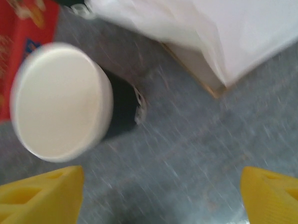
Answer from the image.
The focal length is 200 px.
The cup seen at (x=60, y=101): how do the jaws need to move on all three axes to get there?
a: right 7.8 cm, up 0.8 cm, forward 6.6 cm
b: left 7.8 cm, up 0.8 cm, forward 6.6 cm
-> b
